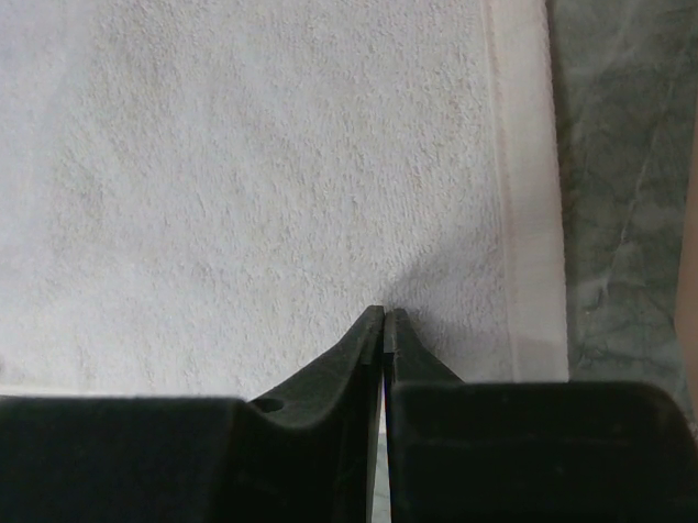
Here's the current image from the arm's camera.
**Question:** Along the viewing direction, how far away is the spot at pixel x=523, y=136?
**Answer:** Relative to the camera, the spot at pixel x=523, y=136 sits at a depth of 12.0 centimetres.

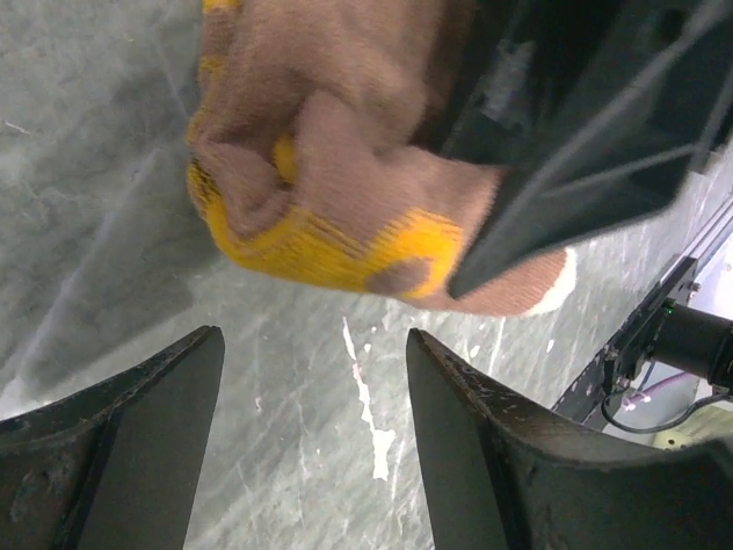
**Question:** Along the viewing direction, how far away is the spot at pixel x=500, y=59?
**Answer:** Relative to the camera, the spot at pixel x=500, y=59 sits at a depth of 14.0 centimetres.

